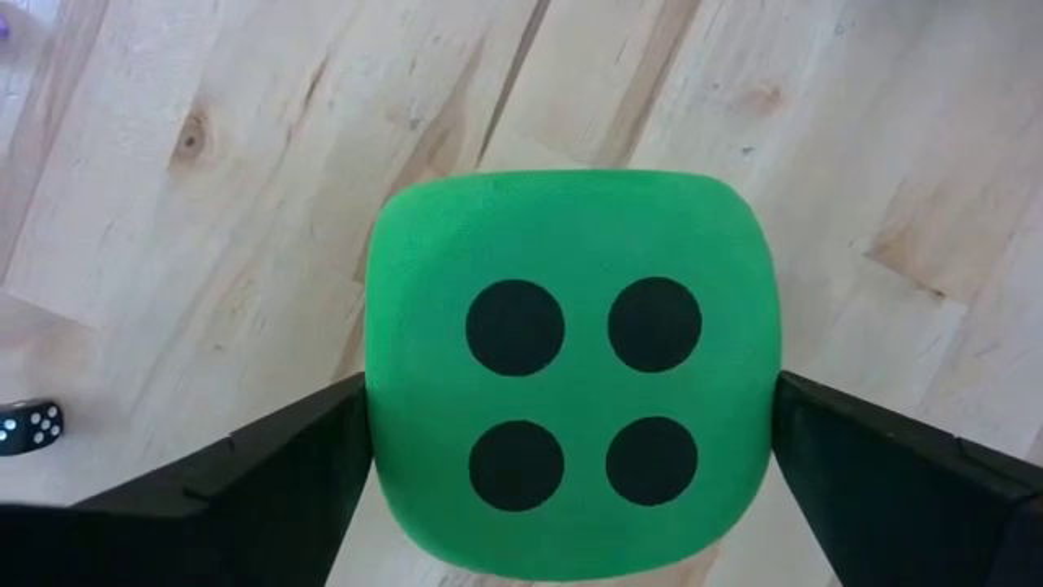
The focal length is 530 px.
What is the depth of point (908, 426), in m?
0.078
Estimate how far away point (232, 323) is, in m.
0.166
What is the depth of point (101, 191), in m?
0.159
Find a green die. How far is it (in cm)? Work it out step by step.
Pixel: (574, 299)
Edge pixels: (367, 375), (776, 375)
Apparent span = 776 - 367 = 409 px
True span ≈ 7.4 cm
Depth = focal length × true span / apparent span = 530 × 7.4 / 409 = 9.6 cm
